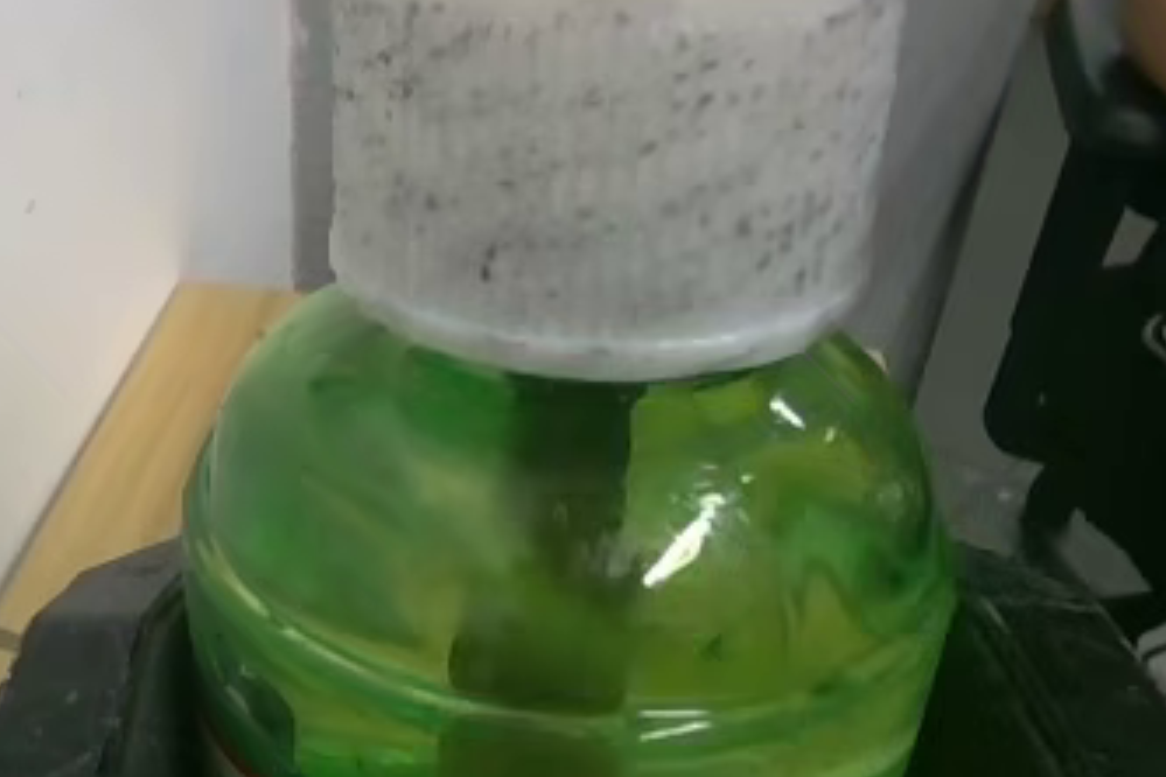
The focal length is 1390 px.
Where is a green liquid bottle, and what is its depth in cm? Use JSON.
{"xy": [565, 659], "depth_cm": 6.4}
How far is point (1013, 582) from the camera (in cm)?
7.7
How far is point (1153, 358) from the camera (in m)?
0.864
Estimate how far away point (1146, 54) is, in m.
0.825
